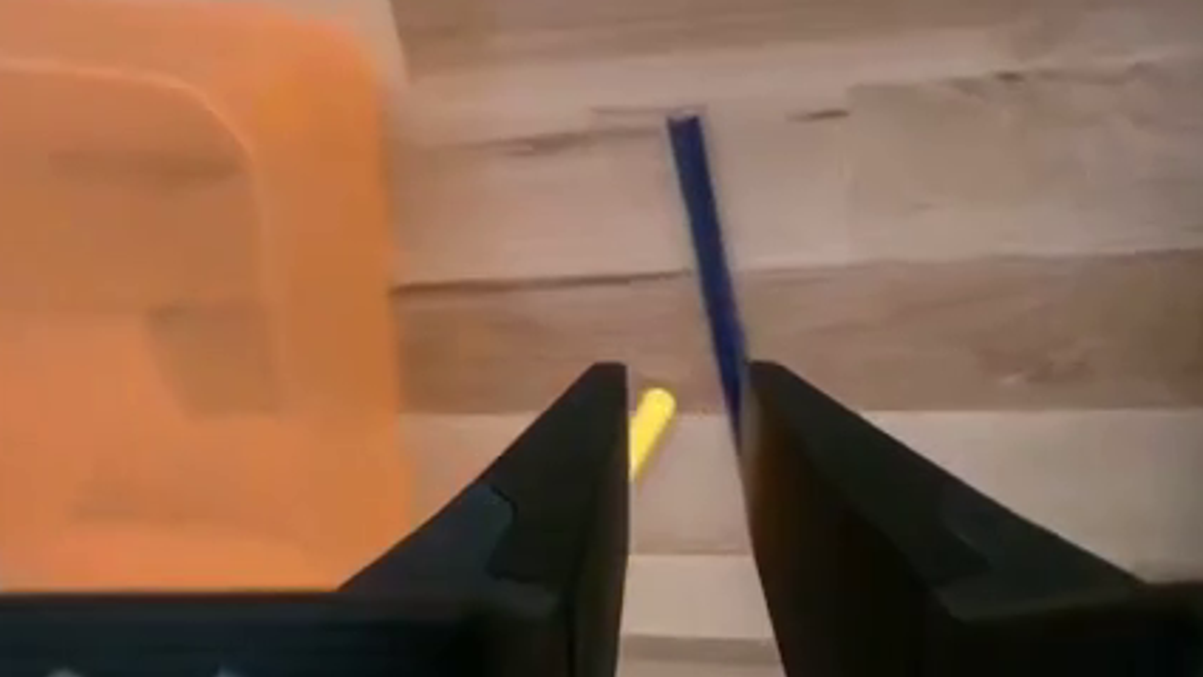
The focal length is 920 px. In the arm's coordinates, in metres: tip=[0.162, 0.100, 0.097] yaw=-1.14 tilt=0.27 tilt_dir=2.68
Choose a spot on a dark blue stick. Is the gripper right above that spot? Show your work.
Dark blue stick: at (683, 126)
Spot straight below the gripper: (767, 76)
Gap right in the image ≈ -0.018 m
Gap up in the image ≈ -0.013 m
Image right, in the arm's axes = (cos(yaw), sin(yaw)) = (cos(-1.14), sin(-1.14)) = (0.418, -0.909)
Image up, in the arm's axes = (-sin(yaw), cos(yaw)) = (0.909, 0.418)
Move = gap right × image right + gap up × image up = -0.018 × (0.418, -0.909) + (-0.013) × (0.909, 0.418) = (-0.019, 0.011) m
New position = tip + move = (0.162, 0.100) + (-0.019, 0.011) = (0.143, 0.111) m
Length of the move = √((-0.019)² + 0.011²) = 0.022 m
Lined up (within 0.02 m)? 0.022 ≥ 0.02, so no
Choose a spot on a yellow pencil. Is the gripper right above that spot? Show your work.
Yellow pencil: at (652, 420)
Spot straight below the gripper: (767, 76)
Gap right in the image ≈ -0.022 m
Gap up in the image ≈ -0.096 m
Image right, in the arm's axes = (cos(yaw), sin(yaw)) = (cos(-1.14), sin(-1.14)) = (0.418, -0.909)
Image up, in the arm's axes = (-sin(yaw), cos(yaw)) = (0.909, 0.418)
Move = gap right × image right + gap up × image up = -0.022 × (0.418, -0.909) + (-0.096) × (0.909, 0.418) = (-0.096, -0.020) m
New position = tip + move = (0.162, 0.100) + (-0.096, -0.020) = (0.066, 0.080) m
Length of the move = √((-0.096)² + (-0.020)²) = 0.098 m
Lined up (within 0.02 m)? 0.098 ≥ 0.02, so no
